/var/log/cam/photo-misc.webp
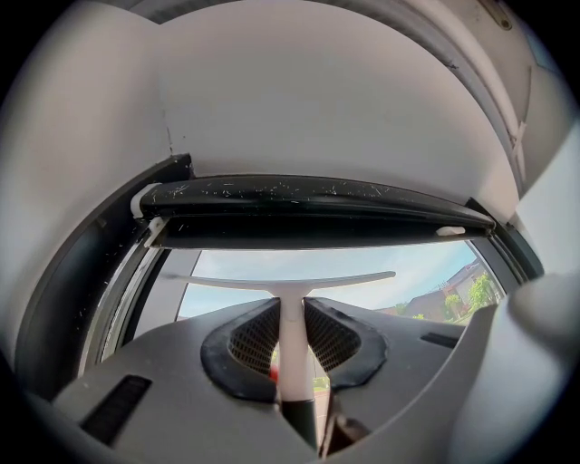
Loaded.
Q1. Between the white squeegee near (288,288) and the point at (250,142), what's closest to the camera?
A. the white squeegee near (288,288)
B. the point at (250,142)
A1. A.

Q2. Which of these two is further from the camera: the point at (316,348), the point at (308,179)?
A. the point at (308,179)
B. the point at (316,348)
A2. A.

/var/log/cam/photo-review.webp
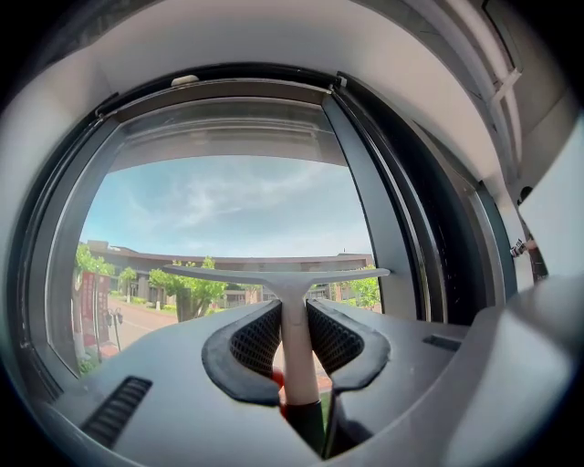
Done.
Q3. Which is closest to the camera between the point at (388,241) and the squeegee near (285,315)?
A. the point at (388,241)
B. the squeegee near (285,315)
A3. B.

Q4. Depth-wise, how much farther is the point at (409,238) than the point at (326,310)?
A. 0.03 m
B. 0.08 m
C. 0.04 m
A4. C.

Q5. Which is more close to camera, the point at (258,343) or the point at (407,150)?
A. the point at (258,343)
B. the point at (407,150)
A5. A.

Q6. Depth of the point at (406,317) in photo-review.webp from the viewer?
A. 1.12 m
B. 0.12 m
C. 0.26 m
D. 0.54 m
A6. B.

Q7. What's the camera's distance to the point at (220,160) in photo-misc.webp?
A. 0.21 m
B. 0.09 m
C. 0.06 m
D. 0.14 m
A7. A.

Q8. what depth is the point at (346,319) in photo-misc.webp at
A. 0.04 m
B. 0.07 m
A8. B.

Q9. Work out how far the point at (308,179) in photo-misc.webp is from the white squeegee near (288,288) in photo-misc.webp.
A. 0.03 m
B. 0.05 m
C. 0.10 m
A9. C.

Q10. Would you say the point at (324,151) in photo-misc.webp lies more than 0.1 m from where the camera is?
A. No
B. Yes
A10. B.

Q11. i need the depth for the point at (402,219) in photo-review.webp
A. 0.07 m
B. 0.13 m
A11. B.

